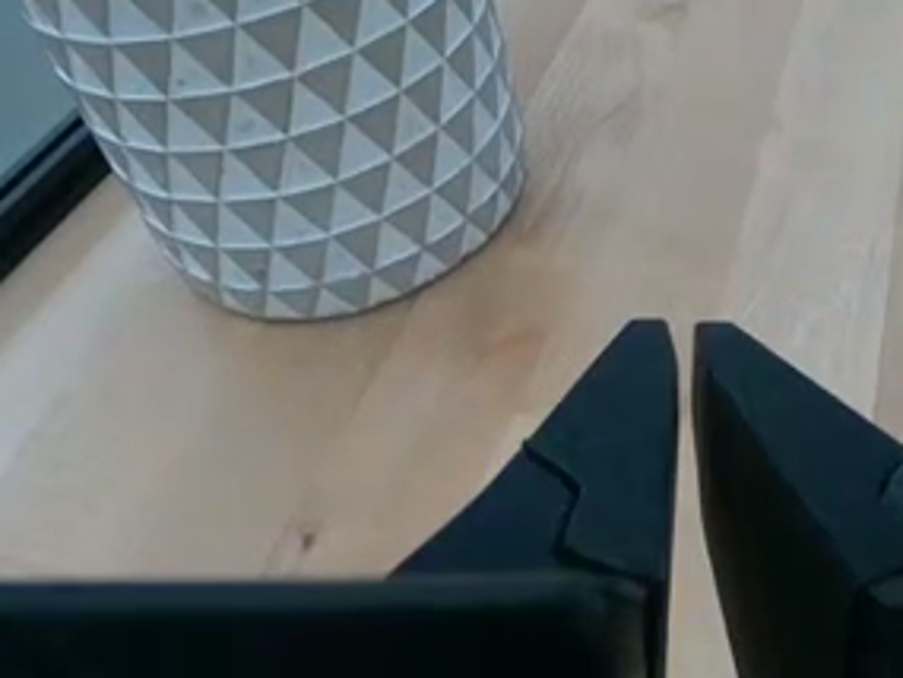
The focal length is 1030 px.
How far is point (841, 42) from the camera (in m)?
0.407
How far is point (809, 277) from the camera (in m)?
0.311
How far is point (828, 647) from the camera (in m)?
0.065
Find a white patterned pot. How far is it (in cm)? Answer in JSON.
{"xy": [280, 61], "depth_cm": 27.1}
